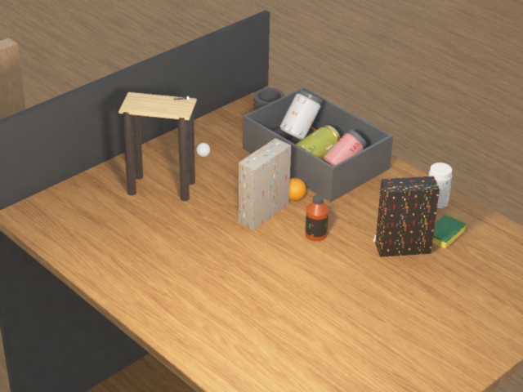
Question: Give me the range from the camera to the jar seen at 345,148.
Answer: 10.9 ft

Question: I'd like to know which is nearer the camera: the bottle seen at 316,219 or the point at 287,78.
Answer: the bottle seen at 316,219

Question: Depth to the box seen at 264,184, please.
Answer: 10.2 ft

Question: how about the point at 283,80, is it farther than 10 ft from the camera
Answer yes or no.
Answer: yes

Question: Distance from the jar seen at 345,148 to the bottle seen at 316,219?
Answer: 1.1 ft

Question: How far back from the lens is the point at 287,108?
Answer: 11.6 ft

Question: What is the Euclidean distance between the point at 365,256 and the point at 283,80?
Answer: 8.7 ft

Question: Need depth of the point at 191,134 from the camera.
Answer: 10.6 ft

